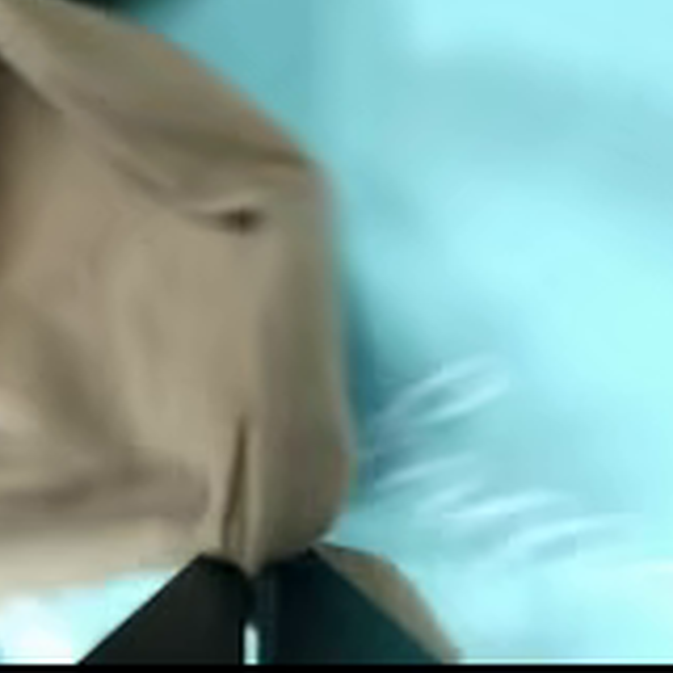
[request] Let me know the depth of the point at x=599, y=149. No need to be exact.
[reply] From the lens, the point at x=599, y=149 is about 6 inches away.
[request] Camera distance of the point at x=456, y=569? No need to be exact.
[reply] The camera sees the point at x=456, y=569 at a depth of 9 inches.
[request] So how far away from us is the point at x=334, y=241 in this picture? No need to be exact.
[reply] The camera is separated from the point at x=334, y=241 by 7 inches.
[request] Distance of the point at x=401, y=405 from the lens? No need to be exact.
[reply] Looking through the camera, the point at x=401, y=405 is about 8 inches away.
[request] depth of the point at x=519, y=527
No need to be exact.
[reply] Judging by eye, the point at x=519, y=527 is 8 inches from the camera.
[request] From the point at x=401, y=405, how far is the point at x=532, y=422? No need to be exact.
[reply] Between the point at x=401, y=405 and the point at x=532, y=422, the distance is 1 inch.
[request] How far is the point at x=532, y=422 from where the picture was taken? No need to be exact.
[reply] In this image, the depth of the point at x=532, y=422 is roughly 7 inches.
[request] Work out how far the point at x=460, y=414 is from the camera's viewpoint. No need to be exact.
[reply] The z-distance from the camera to the point at x=460, y=414 is 8 inches.
